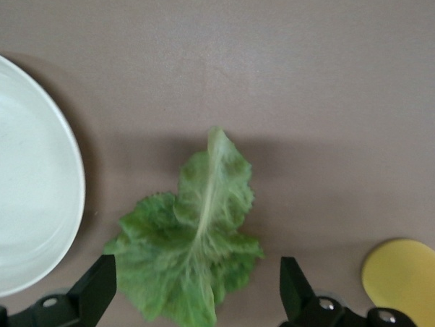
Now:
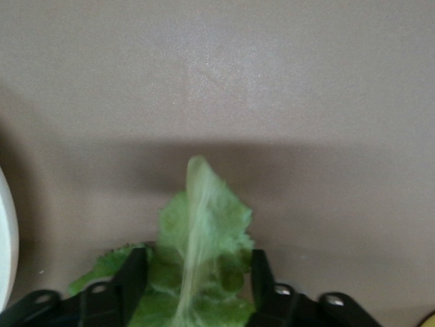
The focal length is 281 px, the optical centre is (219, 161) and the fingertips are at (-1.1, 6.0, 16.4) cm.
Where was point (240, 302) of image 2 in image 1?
[240, 234]
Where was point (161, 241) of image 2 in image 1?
[182, 189]
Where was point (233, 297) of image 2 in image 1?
[235, 231]
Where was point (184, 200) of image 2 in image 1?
[202, 156]
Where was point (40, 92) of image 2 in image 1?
[98, 81]
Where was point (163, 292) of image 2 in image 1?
[185, 223]
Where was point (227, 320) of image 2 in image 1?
[231, 243]
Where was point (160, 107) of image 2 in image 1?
[185, 93]
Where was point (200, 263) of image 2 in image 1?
[215, 200]
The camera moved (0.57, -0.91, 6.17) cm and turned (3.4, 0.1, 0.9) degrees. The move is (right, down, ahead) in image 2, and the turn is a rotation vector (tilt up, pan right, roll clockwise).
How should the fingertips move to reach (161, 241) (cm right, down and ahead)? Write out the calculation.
In image 1: (182, 189)
Lens distortion: small
Without the rotation = (182, 189) rotated by (-3.4, -0.1, -0.9) degrees = (182, 207)
Disparity in y = 207 - 241 = -34 px
Pixels from centre = 207 - 161 = 46 px
Depth = (focal length · move down - pixels from centre · move ahead) / disparity = (281 · (-0.91) - 46 · 6.17) / (-34) = (-255.71 - 283.82) / (-34) = -539.53 / (-34) = 15.9 cm
Right of the camera = (x - centre x) · depth / focal length = (161 - 219) · 15.9 / 281 = -3.3 cm
Down from the camera = (y - centre y) · depth / focal length = (241 - 161) · 15.9 / 281 = 4.5 cm
From the fingertips = (right, down, depth) - fingertips = (-3.3, 4.5, 15.9) - (-1.1, 6.0, 16.4) = (-2.2, -1.5, -0.5) cm
Between the fingers? maybe
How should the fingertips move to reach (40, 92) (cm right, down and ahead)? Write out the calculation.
In image 1: (98, 81)
Lens distortion: small
Without the rotation = (98, 81) rotated by (-3.4, -0.1, -0.9) degrees = (98, 101)
Disparity in x = 98 - 40 = 58 px
Pixels from centre = 98 - 219 = -121 px
Depth = (focal length · move right - pixels from centre · move ahead) / disparity = (281 · 0.57 - (-121) · 6.17) / 58 = (160.17 - (-746.57)) / 58 = 906.74 / 58 = 15.6 cm
Right of the camera ≈ -10.1 cm
Down from the camera ≈ -3.9 cm
From the fingertips = (right, down, depth) - fingertips = (-10.1, -3.9, 15.6) - (-1.1, 6.0, 16.4) = (-9.0, -9.9, -0.8) cm
Between the fingers? no
